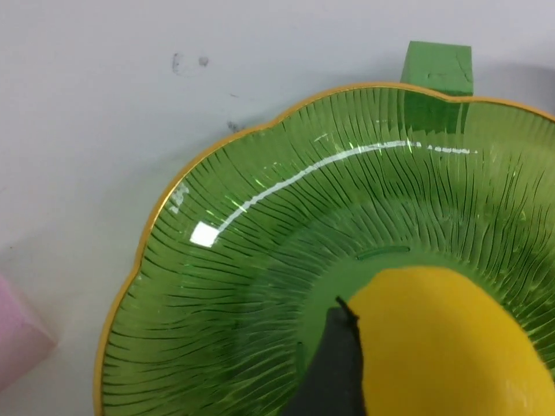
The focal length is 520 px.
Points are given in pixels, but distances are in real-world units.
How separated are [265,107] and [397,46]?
8.3 cm

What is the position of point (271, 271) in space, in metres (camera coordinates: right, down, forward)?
(-0.003, 0.027, 0.220)

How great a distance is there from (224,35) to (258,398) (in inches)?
7.59

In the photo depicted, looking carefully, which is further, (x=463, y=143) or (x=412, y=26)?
(x=412, y=26)

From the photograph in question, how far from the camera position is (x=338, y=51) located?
28.3 centimetres

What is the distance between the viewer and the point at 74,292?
0.221 metres

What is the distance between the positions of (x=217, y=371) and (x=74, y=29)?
0.678 ft

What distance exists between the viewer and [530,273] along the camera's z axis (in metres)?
0.211

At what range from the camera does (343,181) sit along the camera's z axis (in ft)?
0.767

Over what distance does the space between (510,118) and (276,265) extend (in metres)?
0.118

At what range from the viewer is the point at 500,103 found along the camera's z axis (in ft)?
0.718

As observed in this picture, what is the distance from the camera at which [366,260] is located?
0.733 feet

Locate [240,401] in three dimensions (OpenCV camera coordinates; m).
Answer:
(-0.013, 0.072, 0.194)

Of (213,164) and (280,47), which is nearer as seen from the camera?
(213,164)

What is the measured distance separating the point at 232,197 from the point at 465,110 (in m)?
0.107

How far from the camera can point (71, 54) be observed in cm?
28.6

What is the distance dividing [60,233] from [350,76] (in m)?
0.160

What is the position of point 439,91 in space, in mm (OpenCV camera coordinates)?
(71, -51, 226)

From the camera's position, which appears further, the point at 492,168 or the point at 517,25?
the point at 517,25

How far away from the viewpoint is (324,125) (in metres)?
0.230

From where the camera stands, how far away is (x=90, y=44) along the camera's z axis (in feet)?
0.949
